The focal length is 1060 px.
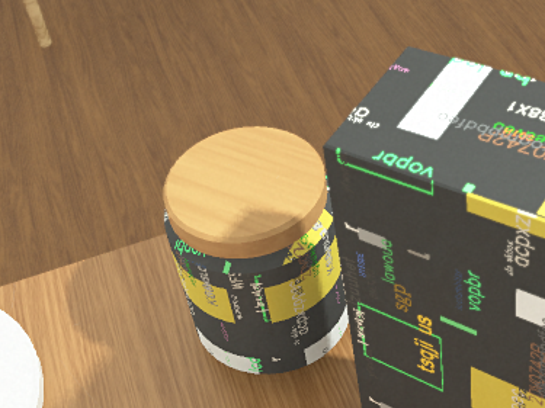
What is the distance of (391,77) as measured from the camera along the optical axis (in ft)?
1.270

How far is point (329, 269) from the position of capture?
52.6cm

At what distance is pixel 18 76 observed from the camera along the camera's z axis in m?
2.320

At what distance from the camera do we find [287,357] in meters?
0.548

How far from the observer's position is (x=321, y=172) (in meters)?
0.510

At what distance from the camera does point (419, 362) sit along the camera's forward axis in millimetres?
430

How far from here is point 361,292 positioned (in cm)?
41.9

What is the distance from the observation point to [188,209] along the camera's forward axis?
504 mm

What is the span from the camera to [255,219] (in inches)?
19.43
